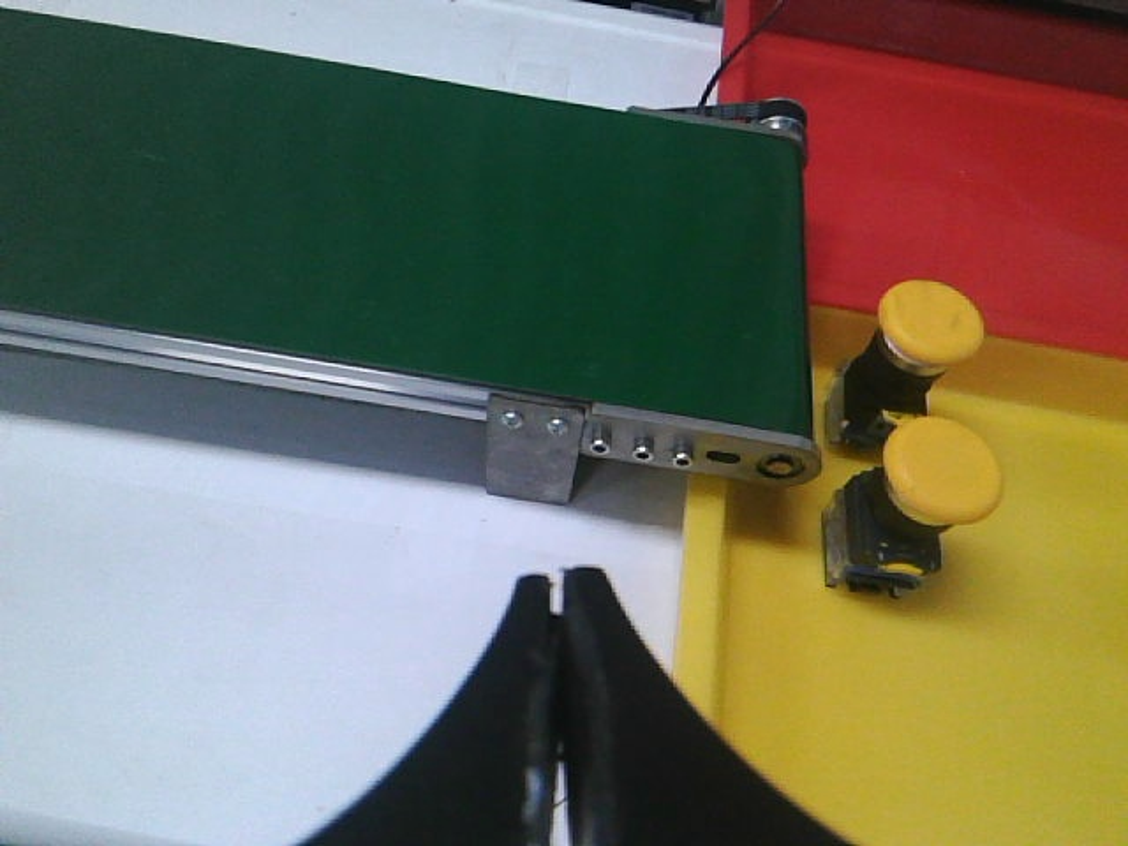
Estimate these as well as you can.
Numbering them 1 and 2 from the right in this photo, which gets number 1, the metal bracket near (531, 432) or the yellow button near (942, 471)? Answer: the yellow button
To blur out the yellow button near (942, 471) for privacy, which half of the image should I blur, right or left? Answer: right
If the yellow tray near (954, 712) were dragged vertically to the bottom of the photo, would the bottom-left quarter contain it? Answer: no
